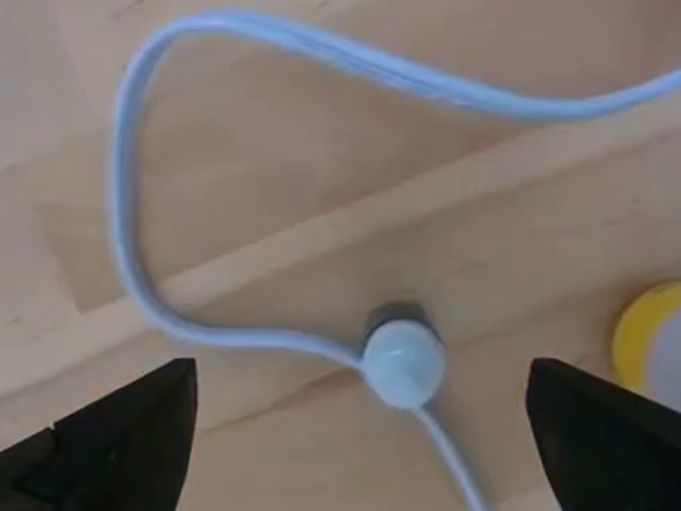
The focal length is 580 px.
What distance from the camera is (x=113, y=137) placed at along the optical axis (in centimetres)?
16.0

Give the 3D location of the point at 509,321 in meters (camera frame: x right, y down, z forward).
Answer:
(0.046, 0.019, 0.164)

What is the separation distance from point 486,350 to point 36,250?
5.25 inches

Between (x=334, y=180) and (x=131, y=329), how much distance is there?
0.241ft

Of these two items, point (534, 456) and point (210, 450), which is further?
point (210, 450)

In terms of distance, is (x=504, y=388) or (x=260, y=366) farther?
(x=260, y=366)

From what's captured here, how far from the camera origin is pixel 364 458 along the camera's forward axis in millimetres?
168

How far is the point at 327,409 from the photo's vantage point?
167 millimetres

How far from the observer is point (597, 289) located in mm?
162

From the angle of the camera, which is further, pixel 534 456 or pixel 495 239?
pixel 495 239

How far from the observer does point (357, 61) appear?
0.158 metres

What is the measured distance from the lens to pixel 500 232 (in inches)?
6.37

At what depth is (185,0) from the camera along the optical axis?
15.8cm

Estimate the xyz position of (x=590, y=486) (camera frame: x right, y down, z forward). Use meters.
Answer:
(0.033, 0.031, 0.077)

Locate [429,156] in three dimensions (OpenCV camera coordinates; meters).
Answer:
(0.023, -0.026, 0.160)

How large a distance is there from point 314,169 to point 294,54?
0.102ft

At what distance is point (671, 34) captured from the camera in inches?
6.16

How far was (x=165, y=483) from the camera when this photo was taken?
84 mm

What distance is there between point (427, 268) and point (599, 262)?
0.046 metres

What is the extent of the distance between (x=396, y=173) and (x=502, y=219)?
0.031 m

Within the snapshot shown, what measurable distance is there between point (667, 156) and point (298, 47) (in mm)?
101
